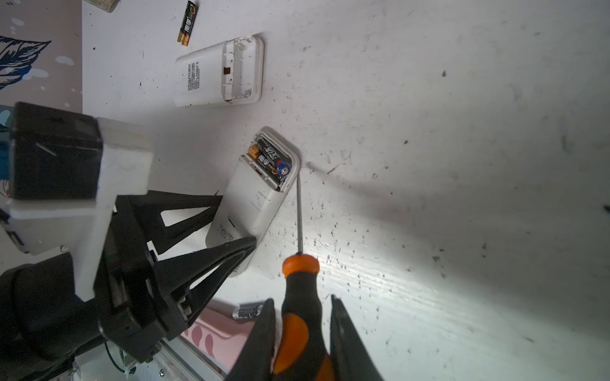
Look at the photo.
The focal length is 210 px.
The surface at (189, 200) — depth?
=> Close to 19.2 centimetres.
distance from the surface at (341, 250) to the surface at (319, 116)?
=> I'd say 9.8 centimetres.
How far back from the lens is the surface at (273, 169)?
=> Approximately 17.8 centimetres.
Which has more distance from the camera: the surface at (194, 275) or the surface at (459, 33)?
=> The surface at (194, 275) is the farther one.
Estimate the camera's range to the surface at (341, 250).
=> Close to 16.2 centimetres.
